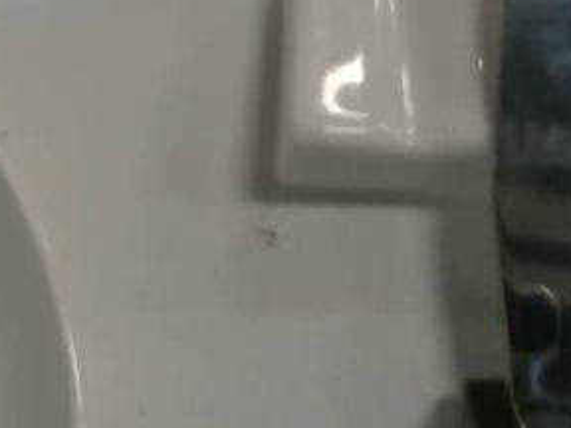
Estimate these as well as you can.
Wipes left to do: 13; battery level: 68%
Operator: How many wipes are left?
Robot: 13 wipes
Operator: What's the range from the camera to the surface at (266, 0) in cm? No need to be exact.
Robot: approximately 22 cm
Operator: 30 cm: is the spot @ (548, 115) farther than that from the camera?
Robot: no
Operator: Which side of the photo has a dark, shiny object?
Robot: The right side
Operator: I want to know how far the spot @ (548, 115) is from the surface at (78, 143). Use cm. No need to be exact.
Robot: approximately 8 cm
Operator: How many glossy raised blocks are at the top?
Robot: One
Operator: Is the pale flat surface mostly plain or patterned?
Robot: Mostly plain
